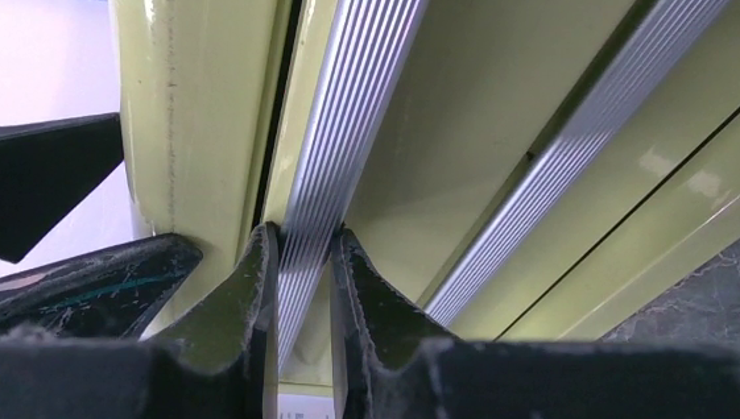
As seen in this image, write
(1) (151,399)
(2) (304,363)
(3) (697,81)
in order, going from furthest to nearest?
(2) (304,363) → (3) (697,81) → (1) (151,399)

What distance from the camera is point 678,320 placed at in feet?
0.661

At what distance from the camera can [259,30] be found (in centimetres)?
10.2

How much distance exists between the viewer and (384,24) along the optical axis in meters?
0.091

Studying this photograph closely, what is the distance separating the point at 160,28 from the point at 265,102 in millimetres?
26

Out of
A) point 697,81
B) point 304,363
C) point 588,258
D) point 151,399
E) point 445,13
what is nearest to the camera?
point 151,399

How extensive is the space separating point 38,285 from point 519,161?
0.122 m

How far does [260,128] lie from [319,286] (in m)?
0.055

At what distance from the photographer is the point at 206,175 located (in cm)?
13.4

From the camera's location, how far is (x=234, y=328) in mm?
82

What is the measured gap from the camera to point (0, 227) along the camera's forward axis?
203 millimetres

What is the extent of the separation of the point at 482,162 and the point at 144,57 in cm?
7.8

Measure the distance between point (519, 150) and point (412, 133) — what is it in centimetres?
2.5

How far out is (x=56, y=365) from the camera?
32 mm

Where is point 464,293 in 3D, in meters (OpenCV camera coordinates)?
(0.028, 0.025, 0.180)

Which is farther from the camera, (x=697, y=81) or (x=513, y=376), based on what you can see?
(x=697, y=81)

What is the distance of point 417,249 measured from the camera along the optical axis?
0.163m

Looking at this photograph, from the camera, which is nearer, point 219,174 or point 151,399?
point 151,399

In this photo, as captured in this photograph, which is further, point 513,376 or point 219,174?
point 219,174

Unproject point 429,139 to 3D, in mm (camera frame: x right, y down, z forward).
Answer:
(13, -16, 128)

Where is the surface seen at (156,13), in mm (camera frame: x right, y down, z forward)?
(-39, -35, 98)

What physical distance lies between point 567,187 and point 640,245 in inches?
1.59

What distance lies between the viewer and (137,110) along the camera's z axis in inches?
4.71
